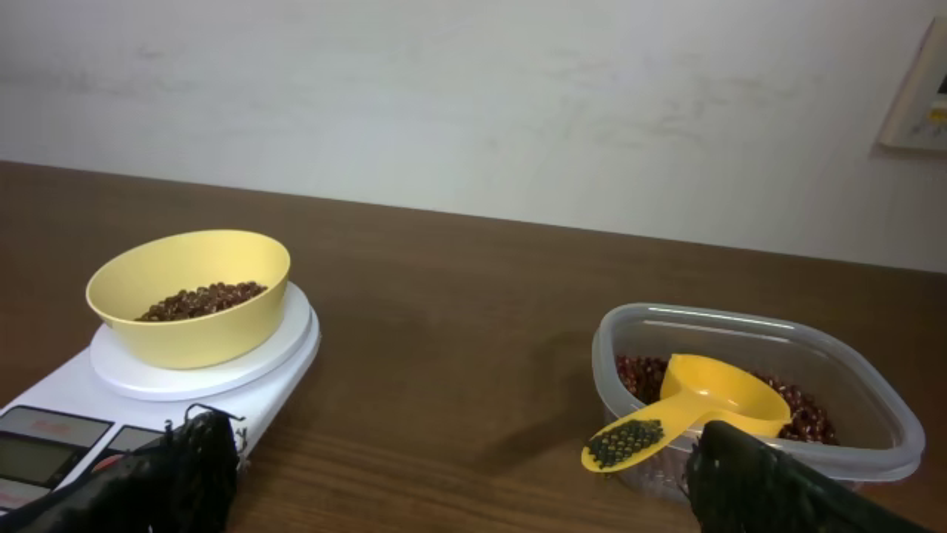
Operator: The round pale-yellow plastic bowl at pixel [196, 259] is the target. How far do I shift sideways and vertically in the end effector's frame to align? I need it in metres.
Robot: 0.211 m left, 0.076 m down
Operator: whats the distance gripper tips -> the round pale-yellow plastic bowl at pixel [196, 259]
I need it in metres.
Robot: 0.343 m
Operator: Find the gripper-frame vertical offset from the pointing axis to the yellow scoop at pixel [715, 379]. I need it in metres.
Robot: 0.111 m down
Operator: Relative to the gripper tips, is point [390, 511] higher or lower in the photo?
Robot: lower
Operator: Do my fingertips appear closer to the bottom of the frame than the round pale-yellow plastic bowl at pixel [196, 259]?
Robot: yes
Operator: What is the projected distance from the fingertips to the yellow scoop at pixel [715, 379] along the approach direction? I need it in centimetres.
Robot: 16.4 cm
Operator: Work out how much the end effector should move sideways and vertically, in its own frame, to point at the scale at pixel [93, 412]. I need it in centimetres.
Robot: 22.8 cm left, 12.9 cm down
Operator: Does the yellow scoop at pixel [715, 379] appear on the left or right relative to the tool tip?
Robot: right
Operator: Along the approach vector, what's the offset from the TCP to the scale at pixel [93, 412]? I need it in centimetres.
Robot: 15.1 cm
